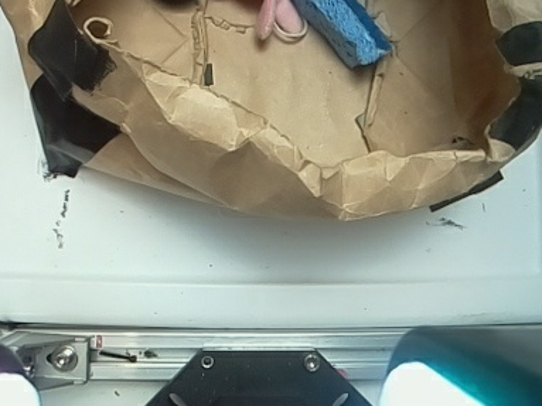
Camera-to-blue sponge at pixel (341, 14) range?
A) 62.0 cm
B) 29.9 cm
=> B
Estimate the camera's range to the surface at (162, 6).
A) 56.1 cm
B) 29.9 cm
=> B
What's the range from the camera to the surface at (12, 87)?
A) 16.0 cm
B) 52.6 cm
C) 29.0 cm
D) 95.3 cm
=> C
